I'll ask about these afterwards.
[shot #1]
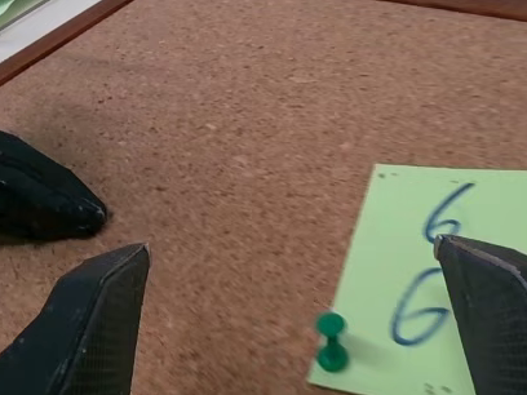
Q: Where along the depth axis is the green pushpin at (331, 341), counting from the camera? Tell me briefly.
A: Estimated at 12 centimetres.
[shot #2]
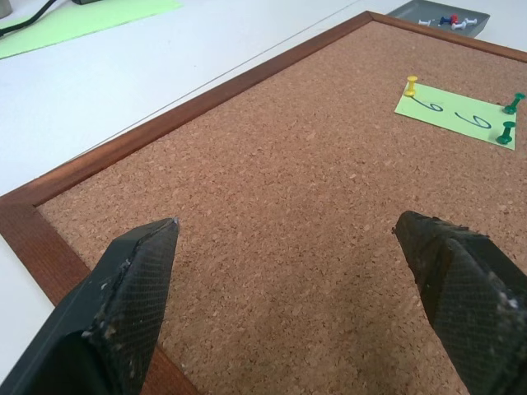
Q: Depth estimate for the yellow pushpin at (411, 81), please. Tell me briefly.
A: About 24 centimetres from the camera.
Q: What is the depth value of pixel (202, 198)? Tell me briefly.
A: That's 17 centimetres.
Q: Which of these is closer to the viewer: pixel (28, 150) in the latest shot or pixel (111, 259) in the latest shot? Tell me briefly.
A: pixel (111, 259) in the latest shot
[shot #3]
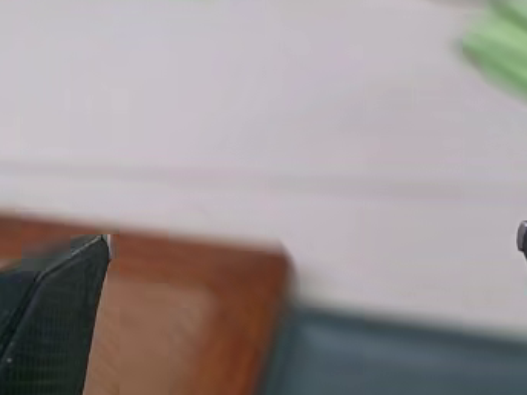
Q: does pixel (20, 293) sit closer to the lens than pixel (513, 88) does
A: Yes.
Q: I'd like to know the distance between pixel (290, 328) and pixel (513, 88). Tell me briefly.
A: They're about 17 centimetres apart.
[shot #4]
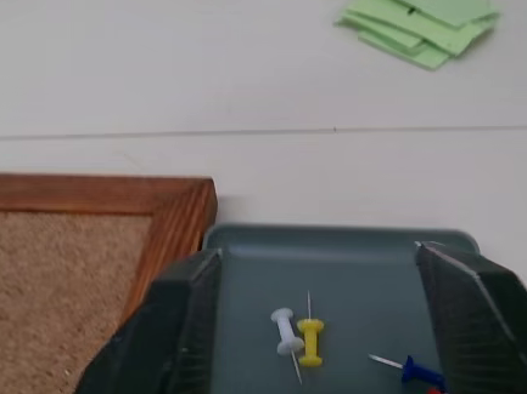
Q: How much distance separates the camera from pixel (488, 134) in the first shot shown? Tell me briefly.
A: Its depth is about 16 centimetres.
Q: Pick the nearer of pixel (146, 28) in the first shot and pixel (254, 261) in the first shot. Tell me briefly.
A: It's pixel (254, 261) in the first shot.
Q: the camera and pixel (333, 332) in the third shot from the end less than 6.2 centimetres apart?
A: No.
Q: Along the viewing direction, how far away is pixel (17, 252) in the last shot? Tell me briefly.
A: Estimated at 16 centimetres.
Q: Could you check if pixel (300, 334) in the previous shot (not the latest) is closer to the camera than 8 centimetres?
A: No.
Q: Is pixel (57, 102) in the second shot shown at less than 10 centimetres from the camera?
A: No.
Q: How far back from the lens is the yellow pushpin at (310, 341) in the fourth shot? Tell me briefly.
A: About 14 centimetres.
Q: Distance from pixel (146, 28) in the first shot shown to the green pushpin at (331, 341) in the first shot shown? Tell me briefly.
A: It comes to 21 centimetres.
